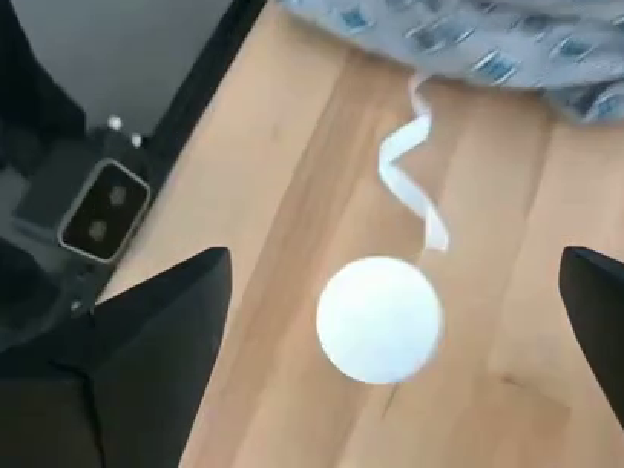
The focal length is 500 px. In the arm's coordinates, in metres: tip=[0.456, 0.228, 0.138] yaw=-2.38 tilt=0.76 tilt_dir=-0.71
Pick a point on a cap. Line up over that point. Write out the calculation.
Cap: at (377, 318)
Where the gripper would land: (411, 335)
Gap right in the picture ≈ -0.014 m
Gap up in the picture ≈ 0.007 m
Picture right, in the arm's axes = (cos(yaw), sin(yaw)) = (cos(-2.38), sin(-2.38)) = (-0.724, -0.690)
Picture up, in the arm's axes = (-sin(yaw), cos(yaw)) = (0.690, -0.724)
Move = gap right * picture right + gap up * picture up = -0.014 * (-0.724, -0.690) + 0.007 * (0.690, -0.724) = (0.015, 0.005) m
Goal = tip + move = (0.456, 0.228) + (0.015, 0.005) = (0.471, 0.233) m
Distance to move = sqrt(0.015^2 + 0.005^2) = 0.016 m
Lined up before the move (within 0.02 m)? 0.016 < 0.02, so yes
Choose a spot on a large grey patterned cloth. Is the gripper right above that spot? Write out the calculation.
Large grey patterned cloth: at (566, 8)
Where the gripper would land: (411, 335)
Gap right in the picture ≈ 0.076 m
Gap up in the picture ≈ 0.145 m
Picture right, in the arm's axes = (cos(yaw), sin(yaw)) = (cos(-2.38), sin(-2.38)) = (-0.724, -0.690)
Picture up, in the arm's axes = (-sin(yaw), cos(yaw)) = (0.690, -0.724)
Move = gap right * picture right + gap up * picture up = 0.076 * (-0.724, -0.690) + 0.145 * (0.690, -0.724) = (0.045, -0.157) m
Goal = tip + move = (0.456, 0.228) + (0.045, -0.157) = (0.501, 0.071) m
Distance to move = sqrt(0.045^2 + (-0.157)^2) = 0.163 m
Lined up (within 0.02 m)? 0.163 >= 0.02, so no
